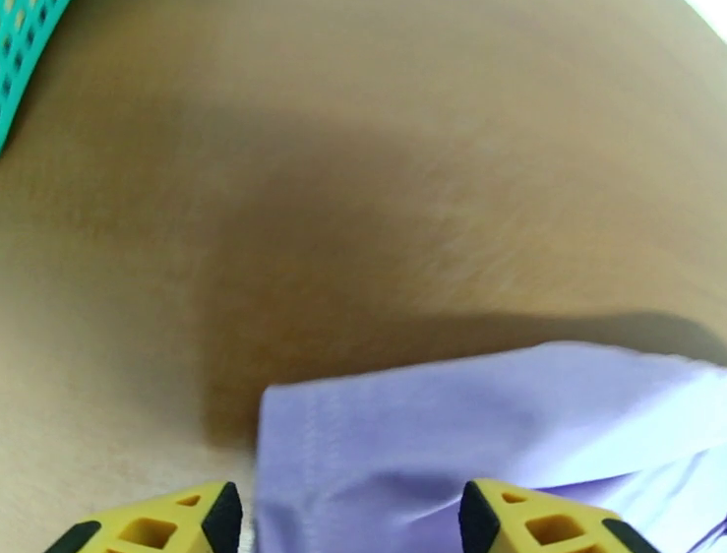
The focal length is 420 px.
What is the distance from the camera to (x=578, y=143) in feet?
0.491

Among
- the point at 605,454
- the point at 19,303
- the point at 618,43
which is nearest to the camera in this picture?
the point at 19,303

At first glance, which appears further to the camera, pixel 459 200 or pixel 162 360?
pixel 459 200

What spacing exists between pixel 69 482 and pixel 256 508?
7.4 centimetres

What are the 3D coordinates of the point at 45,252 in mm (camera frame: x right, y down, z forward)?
(-108, -9, 109)

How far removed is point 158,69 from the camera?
118 millimetres

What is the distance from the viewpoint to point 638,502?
5.97 inches

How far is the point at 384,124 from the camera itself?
13.3 centimetres

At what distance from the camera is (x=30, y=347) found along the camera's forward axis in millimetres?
106

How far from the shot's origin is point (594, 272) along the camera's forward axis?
148 mm

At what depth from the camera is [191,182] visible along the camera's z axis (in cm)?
12.0

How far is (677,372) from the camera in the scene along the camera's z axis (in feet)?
0.474

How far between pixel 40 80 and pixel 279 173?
11.3cm

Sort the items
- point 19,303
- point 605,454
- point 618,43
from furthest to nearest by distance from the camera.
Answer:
1. point 618,43
2. point 605,454
3. point 19,303

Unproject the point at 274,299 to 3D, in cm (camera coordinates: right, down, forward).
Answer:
(-2.7, 0.7, 12.4)

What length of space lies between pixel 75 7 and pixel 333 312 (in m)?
0.172

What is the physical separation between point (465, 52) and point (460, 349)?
113 millimetres

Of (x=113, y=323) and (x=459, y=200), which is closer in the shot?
(x=113, y=323)

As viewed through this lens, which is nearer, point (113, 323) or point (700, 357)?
point (113, 323)

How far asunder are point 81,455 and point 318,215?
11.9 cm

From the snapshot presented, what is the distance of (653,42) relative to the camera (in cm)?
17.1

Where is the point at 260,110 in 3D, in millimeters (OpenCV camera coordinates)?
(-34, -54, 125)

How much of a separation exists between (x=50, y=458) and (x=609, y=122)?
0.271 meters
